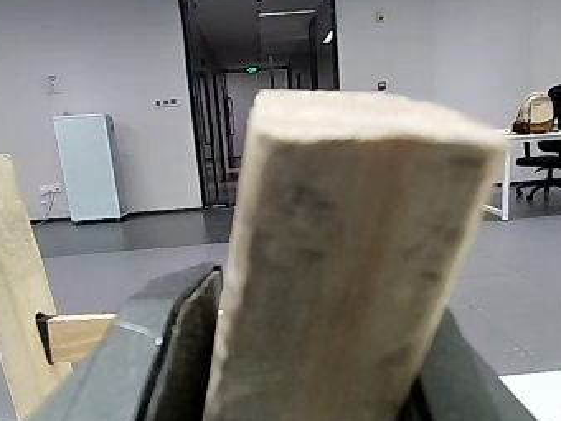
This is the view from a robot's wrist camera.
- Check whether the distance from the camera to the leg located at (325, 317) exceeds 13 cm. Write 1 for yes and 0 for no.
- 0
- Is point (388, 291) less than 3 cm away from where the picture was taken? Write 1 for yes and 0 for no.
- 0
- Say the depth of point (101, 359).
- ~6.5 cm
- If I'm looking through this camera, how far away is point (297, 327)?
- ~6.0 cm
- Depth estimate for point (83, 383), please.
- ~6.2 cm
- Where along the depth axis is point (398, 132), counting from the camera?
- ~5.7 cm
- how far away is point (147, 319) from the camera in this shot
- ~7.0 cm
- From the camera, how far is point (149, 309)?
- ~7.2 cm
